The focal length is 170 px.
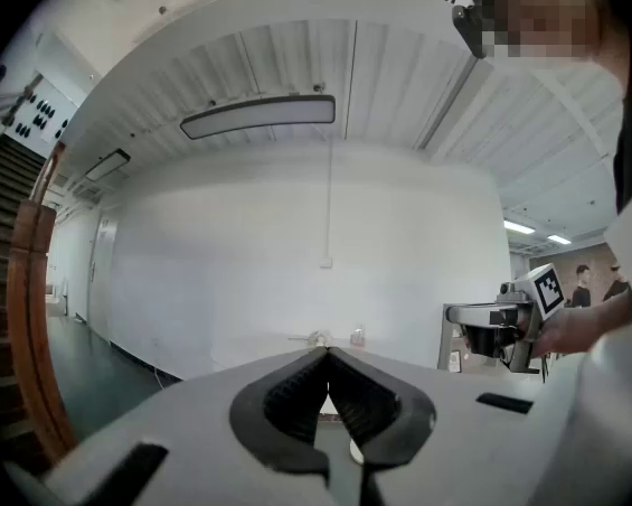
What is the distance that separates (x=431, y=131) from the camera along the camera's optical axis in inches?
49.49

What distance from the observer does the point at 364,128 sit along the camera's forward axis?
1419 millimetres

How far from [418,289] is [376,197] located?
87.2 cm

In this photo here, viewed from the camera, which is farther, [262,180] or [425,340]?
[262,180]

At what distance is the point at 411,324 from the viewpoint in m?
1.17

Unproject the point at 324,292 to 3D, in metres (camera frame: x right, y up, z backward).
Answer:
(0.068, -0.310, -1.284)

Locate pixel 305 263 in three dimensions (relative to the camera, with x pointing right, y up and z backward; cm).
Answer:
(-8.1, -8.5, -134.5)

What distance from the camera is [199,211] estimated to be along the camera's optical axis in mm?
1558

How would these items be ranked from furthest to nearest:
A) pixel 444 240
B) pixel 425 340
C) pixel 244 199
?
pixel 244 199, pixel 444 240, pixel 425 340

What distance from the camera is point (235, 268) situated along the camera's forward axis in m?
1.39

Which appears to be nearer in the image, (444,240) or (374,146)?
(444,240)

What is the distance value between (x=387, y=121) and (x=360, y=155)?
41.5 cm

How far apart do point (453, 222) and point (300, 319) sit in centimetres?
164.5

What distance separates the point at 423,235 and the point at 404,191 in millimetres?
443

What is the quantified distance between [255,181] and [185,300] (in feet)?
4.37

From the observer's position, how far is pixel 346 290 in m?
1.27

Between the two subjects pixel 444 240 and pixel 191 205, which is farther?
pixel 191 205

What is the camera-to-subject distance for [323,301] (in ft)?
4.17

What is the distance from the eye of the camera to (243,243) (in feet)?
4.69

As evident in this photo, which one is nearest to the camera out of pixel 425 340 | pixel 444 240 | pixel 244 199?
pixel 425 340

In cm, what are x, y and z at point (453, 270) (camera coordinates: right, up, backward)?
(121.2, -13.7, -121.8)

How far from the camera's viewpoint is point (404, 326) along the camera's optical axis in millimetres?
1168

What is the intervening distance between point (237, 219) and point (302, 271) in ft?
2.55
